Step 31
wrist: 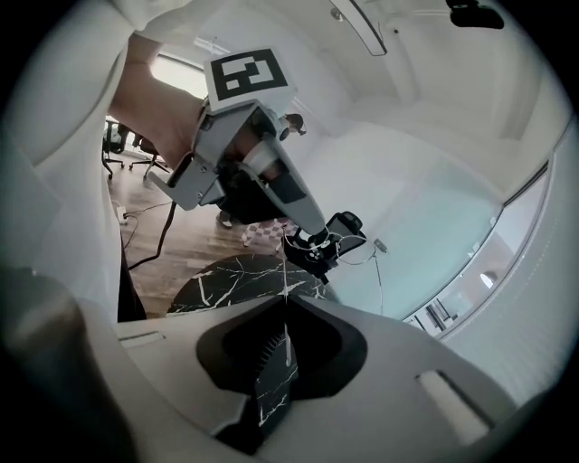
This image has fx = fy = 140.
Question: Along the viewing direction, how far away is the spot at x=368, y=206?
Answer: 1.66 m.

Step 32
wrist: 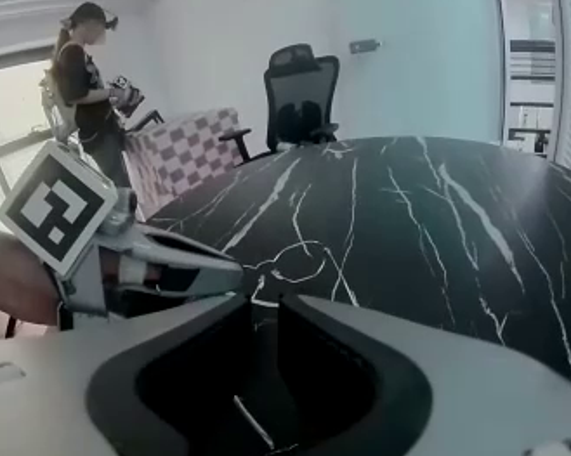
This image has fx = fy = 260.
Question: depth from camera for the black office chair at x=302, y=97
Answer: 1.46 m.

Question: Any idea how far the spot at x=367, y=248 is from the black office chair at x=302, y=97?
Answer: 1.40 m.

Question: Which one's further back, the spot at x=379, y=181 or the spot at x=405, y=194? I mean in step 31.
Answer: The spot at x=379, y=181.

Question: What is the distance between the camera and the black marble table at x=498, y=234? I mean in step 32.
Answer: 0.28 m.

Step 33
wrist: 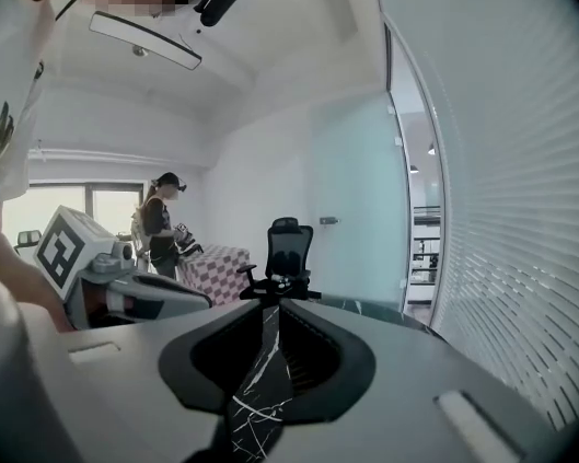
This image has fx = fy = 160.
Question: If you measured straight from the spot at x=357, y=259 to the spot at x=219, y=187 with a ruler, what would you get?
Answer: 2.31 m.

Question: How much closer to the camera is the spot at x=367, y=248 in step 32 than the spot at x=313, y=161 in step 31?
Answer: 2.31 m.

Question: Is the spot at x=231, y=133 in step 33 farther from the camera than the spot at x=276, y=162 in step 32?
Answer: Yes.

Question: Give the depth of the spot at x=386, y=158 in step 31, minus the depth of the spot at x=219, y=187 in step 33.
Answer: -0.99 m.

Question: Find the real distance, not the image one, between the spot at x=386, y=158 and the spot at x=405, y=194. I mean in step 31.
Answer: 0.62 m.

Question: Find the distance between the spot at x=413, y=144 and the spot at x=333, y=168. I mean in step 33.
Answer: 1.36 m.

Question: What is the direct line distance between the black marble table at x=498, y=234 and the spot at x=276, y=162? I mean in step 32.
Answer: 0.49 m.

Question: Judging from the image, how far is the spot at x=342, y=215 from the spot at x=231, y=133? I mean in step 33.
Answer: 2.14 m.

